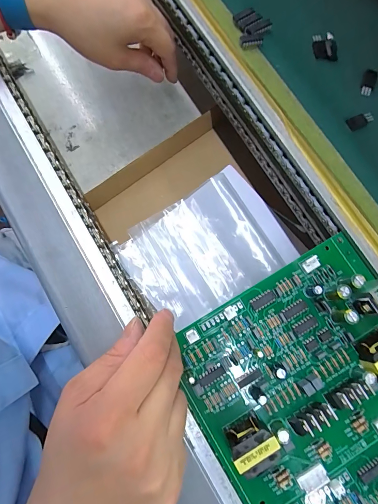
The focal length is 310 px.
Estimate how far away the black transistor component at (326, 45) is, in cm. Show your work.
Edges: (329, 32), (329, 61)
Physical size ≈ 2.5 cm
Size in pixels = 61 − 32 = 29 px
Depth = focal length × physical size ÷ size in pixels = 310 × 2.5 ÷ 29 = 26.7 cm
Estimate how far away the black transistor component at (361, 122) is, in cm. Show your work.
Edges: (347, 126), (372, 115)
Physical size ≈ 2.2 cm
Size in pixels = √((372 − 347)² + (126 − 115)²) = 27 px
Depth = focal length × physical size ÷ size in pixels = 310 × 2.2 ÷ 27 = 25.3 cm
